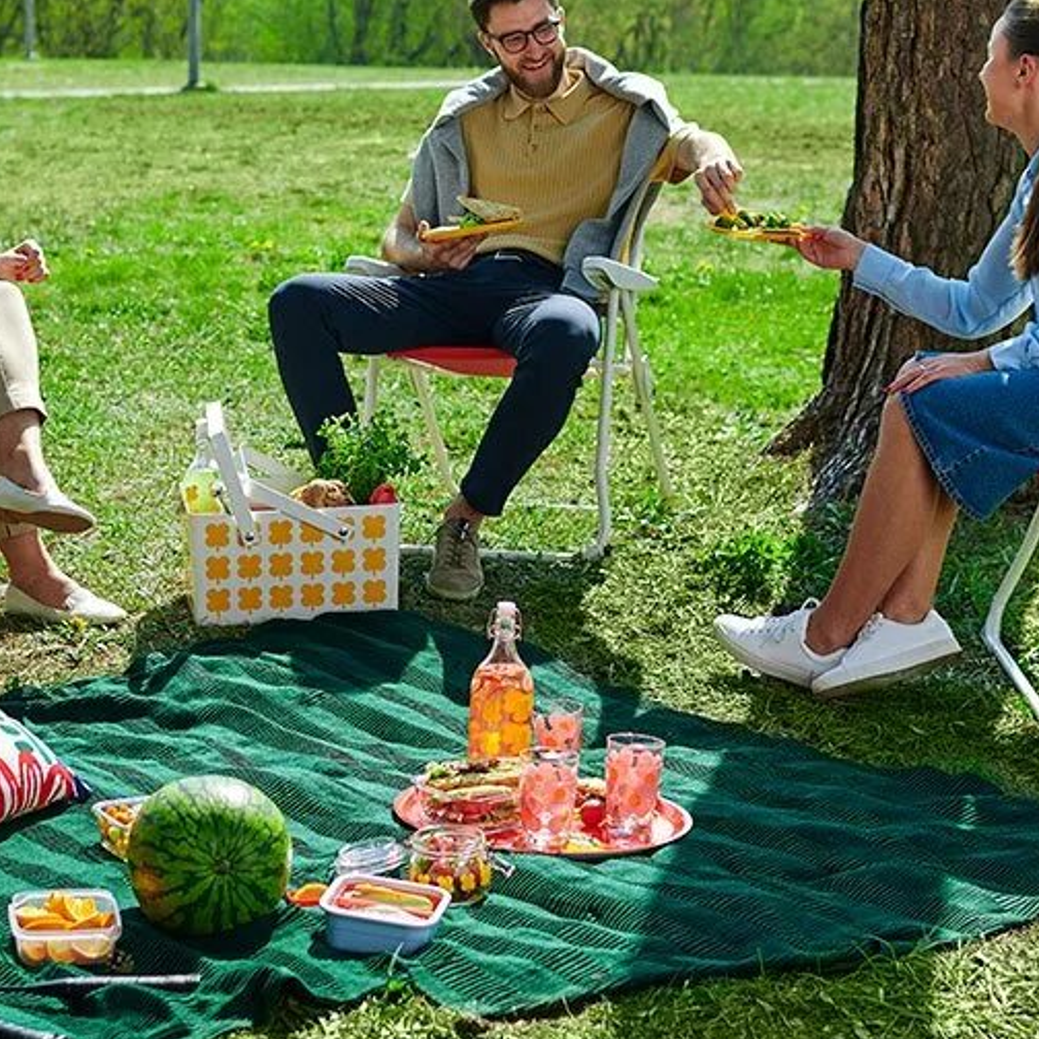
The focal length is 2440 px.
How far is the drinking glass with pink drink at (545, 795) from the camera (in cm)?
377.3
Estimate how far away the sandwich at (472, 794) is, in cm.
380.1
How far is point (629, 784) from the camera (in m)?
3.771
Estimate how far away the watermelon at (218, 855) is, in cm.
335.9
